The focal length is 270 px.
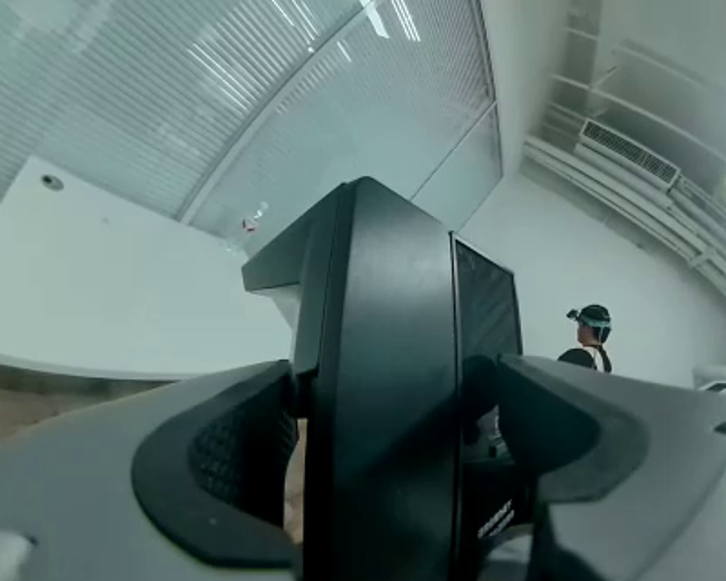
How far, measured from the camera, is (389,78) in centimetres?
96.2

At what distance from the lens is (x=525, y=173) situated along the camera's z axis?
252.3 centimetres

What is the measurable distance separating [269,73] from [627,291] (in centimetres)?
331.1

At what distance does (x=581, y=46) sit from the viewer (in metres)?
1.341

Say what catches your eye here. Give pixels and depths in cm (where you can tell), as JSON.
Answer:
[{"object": "telephone", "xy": [385, 382], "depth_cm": 9.6}, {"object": "person", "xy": [590, 333]}]

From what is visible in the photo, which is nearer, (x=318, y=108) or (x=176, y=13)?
(x=176, y=13)

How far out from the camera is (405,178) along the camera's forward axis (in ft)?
5.004

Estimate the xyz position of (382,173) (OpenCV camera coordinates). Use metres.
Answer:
(0.096, -0.625, 1.373)

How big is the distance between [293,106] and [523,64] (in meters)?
1.791

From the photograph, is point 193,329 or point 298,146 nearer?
point 193,329

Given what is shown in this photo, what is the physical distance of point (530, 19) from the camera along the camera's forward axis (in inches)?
41.17

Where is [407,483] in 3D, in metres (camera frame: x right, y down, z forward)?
(0.014, 0.068, 0.089)

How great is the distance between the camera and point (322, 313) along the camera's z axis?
0.094 meters

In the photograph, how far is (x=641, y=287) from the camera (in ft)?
6.539

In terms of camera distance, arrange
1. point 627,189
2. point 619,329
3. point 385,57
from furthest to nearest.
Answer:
point 619,329 > point 627,189 > point 385,57

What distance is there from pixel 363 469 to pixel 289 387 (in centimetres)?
3.9

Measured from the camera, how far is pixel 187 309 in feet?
2.177

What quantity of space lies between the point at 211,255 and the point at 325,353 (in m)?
0.982
